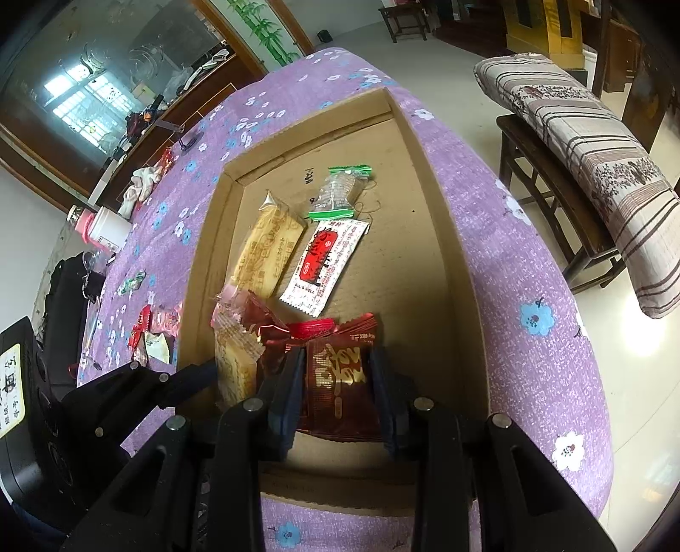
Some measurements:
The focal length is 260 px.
Tell me which of the dark brown candy located at (338, 374) and the surface at (210, 427) is more distant from the lens.
Options: the dark brown candy located at (338, 374) | the surface at (210, 427)
the dark brown candy located at (338, 374)
Tell me which of the surface at (259, 436) and the surface at (278, 502) is more distant from the lens.
Options: the surface at (259, 436) | the surface at (278, 502)
the surface at (278, 502)
Tell me which of the surface at (142, 298) and the surface at (476, 98) is more distant from the lens.
Options: the surface at (476, 98) | the surface at (142, 298)
the surface at (476, 98)
Tell me which of the surface at (400, 394) and the surface at (353, 253) is more distant from the lens.
Options: the surface at (400, 394) | the surface at (353, 253)
the surface at (353, 253)
